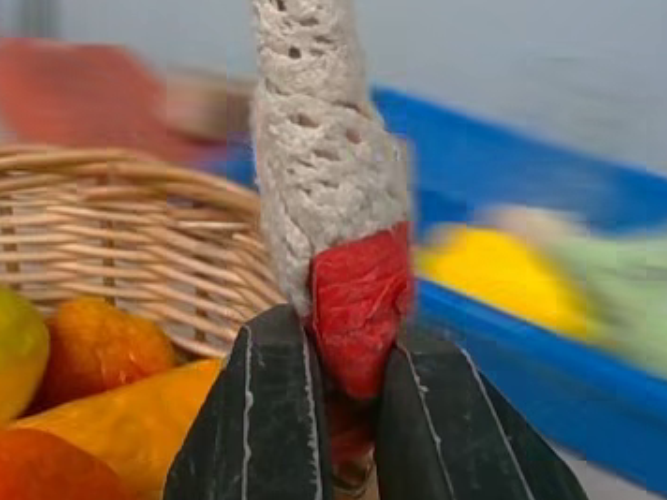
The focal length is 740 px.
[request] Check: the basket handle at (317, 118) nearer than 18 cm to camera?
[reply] yes
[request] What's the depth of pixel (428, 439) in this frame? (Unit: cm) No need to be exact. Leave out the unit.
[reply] 7
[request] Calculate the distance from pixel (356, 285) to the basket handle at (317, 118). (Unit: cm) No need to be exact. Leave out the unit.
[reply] 2
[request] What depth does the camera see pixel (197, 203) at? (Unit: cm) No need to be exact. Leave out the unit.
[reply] 23
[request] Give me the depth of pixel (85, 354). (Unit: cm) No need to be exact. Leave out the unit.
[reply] 21
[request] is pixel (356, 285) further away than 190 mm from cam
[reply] no
